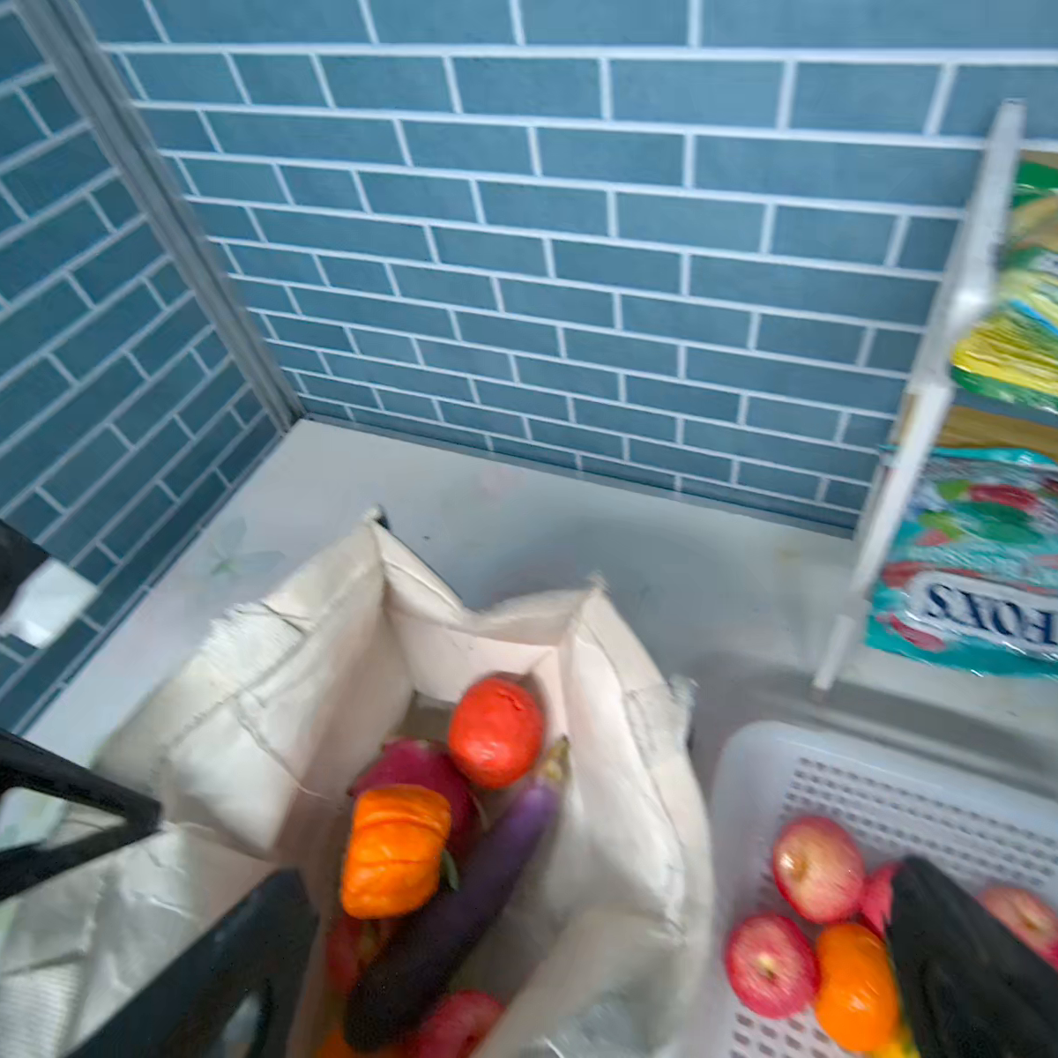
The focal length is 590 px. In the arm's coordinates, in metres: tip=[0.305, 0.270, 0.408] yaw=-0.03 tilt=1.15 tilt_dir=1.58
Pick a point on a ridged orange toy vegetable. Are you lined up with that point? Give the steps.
Ridged orange toy vegetable: at (402, 817)
Spot straight below the gripper: (631, 1006)
Offset right in the picture ≈ -0.132 m
Offset up in the picture ≈ 0.090 m
Picture right, in the arm's axes = (cos(yaw), sin(yaw)) = (cos(-0.03), sin(-0.03)) = (1.000, -0.030)
Picture up, in the arm's axes = (-sin(yaw), cos(yaw)) = (0.030, 1.000)
Move = offset right * picture right + offset up * picture up = -0.132 * (1.000, -0.030) + 0.090 * (0.030, 1.000) = (-0.129, 0.094) m
Target = tip + move = (0.305, 0.270) + (-0.129, 0.094) = (0.176, 0.364) m
Distance to move = sqrt((-0.129)^2 + 0.094^2) = 0.160 m
Lined up (within 0.02 m)? 0.160 >= 0.02, so no
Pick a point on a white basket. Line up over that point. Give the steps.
White basket: at (995, 835)
Spot straight below the gripper: (631, 1006)
Offset right in the picture ≈ 0.236 m
Offset up in the picture ≈ 0.087 m
Picture right, in the arm's axes = (cos(yaw), sin(yaw)) = (cos(-0.03), sin(-0.03)) = (1.000, -0.030)
Picture up, in the arm's axes = (-sin(yaw), cos(yaw)) = (0.030, 1.000)
Move = offset right * picture right + offset up * picture up = 0.236 * (1.000, -0.030) + 0.087 * (0.030, 1.000) = (0.239, 0.080) m
Target = tip + move = (0.305, 0.270) + (0.239, 0.080) = (0.544, 0.350) m
Distance to move = sqrt(0.239^2 + 0.080^2) = 0.252 m
Lined up before the move (within 0.02 m)? 0.252 >= 0.02, so no
